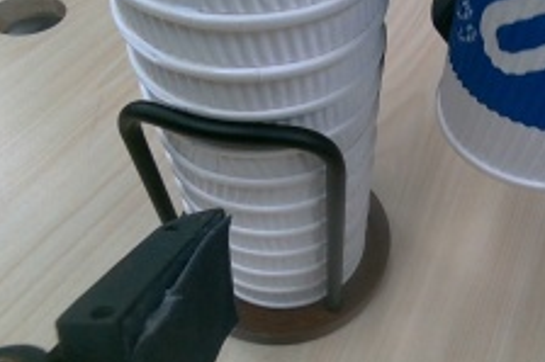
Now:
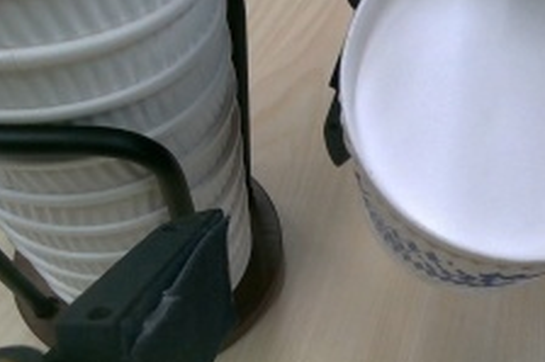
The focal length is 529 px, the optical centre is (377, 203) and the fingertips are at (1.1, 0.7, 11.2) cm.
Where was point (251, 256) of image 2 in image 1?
[364, 252]
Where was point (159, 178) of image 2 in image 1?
[328, 168]
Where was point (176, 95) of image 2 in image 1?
[347, 105]
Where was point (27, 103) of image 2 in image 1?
[253, 106]
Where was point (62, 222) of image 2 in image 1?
[244, 201]
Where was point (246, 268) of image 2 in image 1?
[359, 262]
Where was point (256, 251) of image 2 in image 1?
[368, 247]
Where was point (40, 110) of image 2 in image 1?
[259, 112]
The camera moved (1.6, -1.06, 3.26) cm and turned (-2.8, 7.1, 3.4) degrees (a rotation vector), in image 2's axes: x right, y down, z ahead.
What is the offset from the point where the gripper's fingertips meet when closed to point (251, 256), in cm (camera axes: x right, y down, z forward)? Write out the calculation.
Same point in image 1: (364, 252)
Lens distortion: small
Without the rotation = (364, 252) rotated by (2.8, -7.1, -3.4) degrees = (300, 229)
Disparity in x = 300 − 251 = 49 px
Pixels from centre = 300 − 377 = -77 px
Depth = (focal length × move right − pixels from centre × move ahead) ÷ disparity = (529 × 1.6 − (-77) × 3.26) ÷ 49 = (846.4 − (-251.02)) ÷ 49 = 1097.42 ÷ 49 = 22.4 cm
Right of the camera = (x − centre x) × depth ÷ focal length = (251 − 377) × 22.4 ÷ 529 = -5.3 cm
Down from the camera = (y − centre y) × depth ÷ focal length = (256 − 203) × 22.4 ÷ 529 = 2.2 cm
Offset = (right, down, depth) − fingertips = (-5.3, 2.2, 22.4) − (1.1, 0.7, 11.2) = (-6.4, 1.5, 11.2) cm
If I closed now, would that point be between the fingertips? no
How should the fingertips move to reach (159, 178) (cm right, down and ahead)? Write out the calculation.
Same point in image 1: (328, 168)
Lens distortion: small
Without the rotation = (328, 168) rotated by (2.8, -7.1, -3.4) degrees = (258, 146)
Disparity in x = 258 − 159 = 99 px
Pixels from centre = 258 − 377 = -119 px
Depth = (focal length × move right − pixels from centre × move ahead) ÷ disparity = (529 × 1.6 − (-119) × 3.26) ÷ 99 = (846.4 − (-387.94)) ÷ 99 = 1234.34 ÷ 99 = 12.5 cm
Right of the camera = (x − centre x) × depth ÷ focal length = (159 − 377) × 12.5 ÷ 529 = -5.2 cm
Down from the camera = (y − centre y) × depth ÷ focal length = (178 − 203) × 12.5 ÷ 529 = -0.6 cm
Offset = (right, down, depth) − fingertips = (-5.2, -0.6, 12.5) − (1.1, 0.7, 11.2) = (-6.3, -1.3, 1.3) cm
If I closed now, would that point be between the fingertips? no
